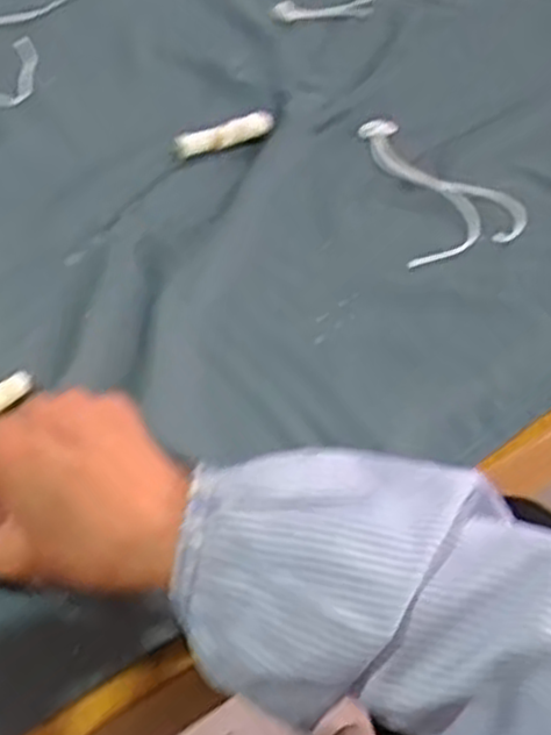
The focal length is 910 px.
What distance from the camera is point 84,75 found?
71.3 cm

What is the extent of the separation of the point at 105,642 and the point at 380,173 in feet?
1.275

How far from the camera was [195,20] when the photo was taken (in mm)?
770

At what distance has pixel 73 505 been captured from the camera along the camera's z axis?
0.363 meters

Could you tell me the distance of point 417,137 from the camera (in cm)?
69.5

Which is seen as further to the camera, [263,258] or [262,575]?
[263,258]

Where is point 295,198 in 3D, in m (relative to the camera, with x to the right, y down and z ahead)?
(0.013, -0.113, 0.632)

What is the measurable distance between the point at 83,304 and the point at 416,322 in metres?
0.202

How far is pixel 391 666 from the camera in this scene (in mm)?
340

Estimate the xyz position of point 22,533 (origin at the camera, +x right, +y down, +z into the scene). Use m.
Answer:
(-0.107, 0.070, 0.375)

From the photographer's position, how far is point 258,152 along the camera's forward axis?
2.182 ft

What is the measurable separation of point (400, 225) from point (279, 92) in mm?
176

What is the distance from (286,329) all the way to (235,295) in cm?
3.9

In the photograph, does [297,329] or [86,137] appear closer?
[297,329]

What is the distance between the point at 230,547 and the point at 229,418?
160mm

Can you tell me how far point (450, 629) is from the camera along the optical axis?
33.2 cm

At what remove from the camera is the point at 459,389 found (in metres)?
0.538

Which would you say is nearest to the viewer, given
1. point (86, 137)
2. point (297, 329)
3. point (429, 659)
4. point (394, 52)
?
point (429, 659)

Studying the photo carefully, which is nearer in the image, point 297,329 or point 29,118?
point 297,329

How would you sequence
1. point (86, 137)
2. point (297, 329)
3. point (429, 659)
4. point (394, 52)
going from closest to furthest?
point (429, 659)
point (297, 329)
point (86, 137)
point (394, 52)

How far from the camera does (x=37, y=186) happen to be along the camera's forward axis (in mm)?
625

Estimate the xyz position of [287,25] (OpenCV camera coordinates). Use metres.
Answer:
(0.010, -0.282, 0.789)

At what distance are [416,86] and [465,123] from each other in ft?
0.155
